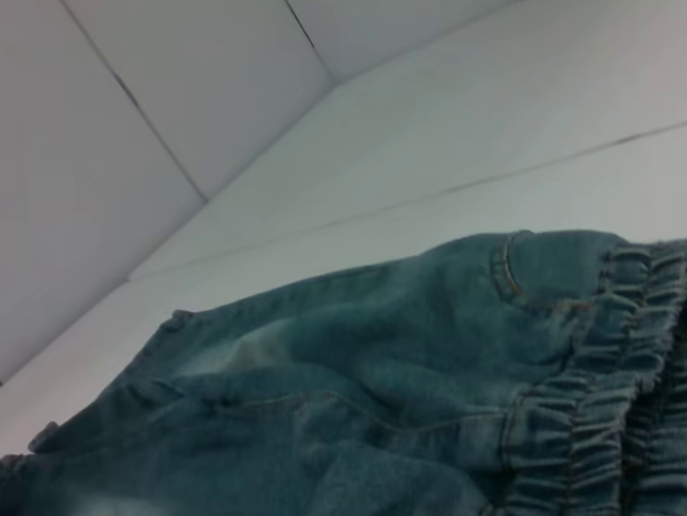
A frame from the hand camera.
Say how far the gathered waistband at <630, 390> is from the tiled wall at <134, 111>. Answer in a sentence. The actual distance between the gathered waistband at <630, 390> and the tiled wall at <134, 111> is close to 36 in.
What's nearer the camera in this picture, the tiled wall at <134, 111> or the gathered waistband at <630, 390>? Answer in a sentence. Between the tiled wall at <134, 111> and the gathered waistband at <630, 390>, the one closer to the camera is the gathered waistband.
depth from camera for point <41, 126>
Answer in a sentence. In this image, the depth of point <41, 126> is roughly 37 in.
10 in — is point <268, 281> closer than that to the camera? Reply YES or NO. NO
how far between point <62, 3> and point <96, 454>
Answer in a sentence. As the crow flies, point <62, 3> to point <96, 454> is 27 in.
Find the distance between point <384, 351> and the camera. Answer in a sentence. The depth at point <384, 351> is 16 in.
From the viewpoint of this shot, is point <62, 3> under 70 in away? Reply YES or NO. YES
